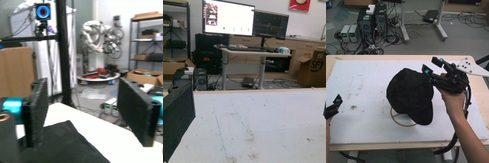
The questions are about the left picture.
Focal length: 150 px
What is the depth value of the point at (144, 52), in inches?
Somewhere near 129.4 in.

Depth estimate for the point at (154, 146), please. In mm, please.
Depth: 491 mm.

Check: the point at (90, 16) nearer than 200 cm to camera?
no

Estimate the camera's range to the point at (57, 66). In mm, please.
It's about 1877 mm away.

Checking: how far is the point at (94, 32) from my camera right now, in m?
Its depth is about 3.043 m.

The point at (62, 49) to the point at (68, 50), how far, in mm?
I'd say 58 mm.

